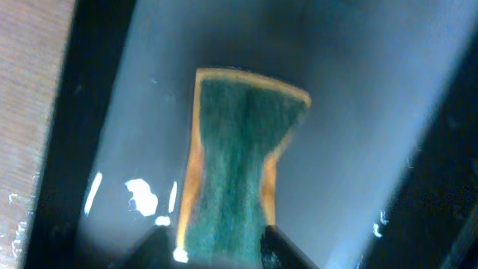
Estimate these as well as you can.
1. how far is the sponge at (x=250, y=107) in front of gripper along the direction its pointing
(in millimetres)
41 millimetres
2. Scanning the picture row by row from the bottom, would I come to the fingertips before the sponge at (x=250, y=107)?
yes
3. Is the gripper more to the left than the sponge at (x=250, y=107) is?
yes
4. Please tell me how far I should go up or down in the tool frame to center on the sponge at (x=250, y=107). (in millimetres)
up 35 millimetres
